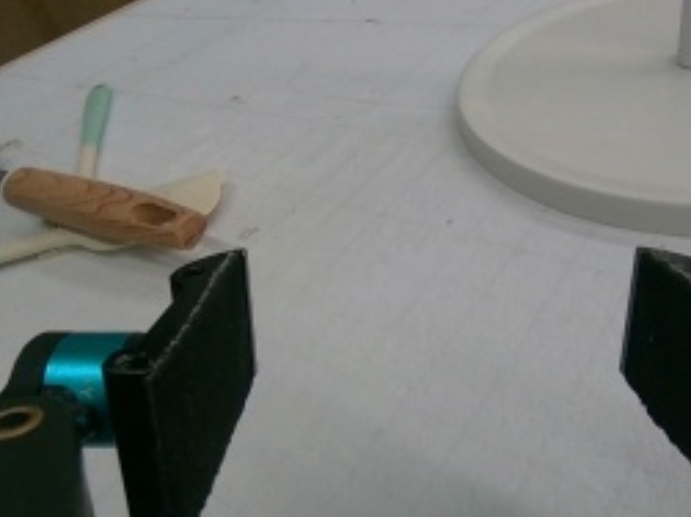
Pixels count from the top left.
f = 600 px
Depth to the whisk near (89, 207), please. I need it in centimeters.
25.0cm

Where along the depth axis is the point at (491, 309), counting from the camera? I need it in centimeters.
18.3cm

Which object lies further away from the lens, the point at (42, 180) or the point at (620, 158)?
the point at (42, 180)

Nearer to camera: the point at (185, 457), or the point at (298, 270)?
the point at (185, 457)

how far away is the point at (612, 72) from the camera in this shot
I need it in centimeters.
25.4cm

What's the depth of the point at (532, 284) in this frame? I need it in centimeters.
18.7cm

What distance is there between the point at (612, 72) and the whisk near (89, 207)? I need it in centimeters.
22.8cm

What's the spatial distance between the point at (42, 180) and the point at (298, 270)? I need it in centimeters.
13.3cm

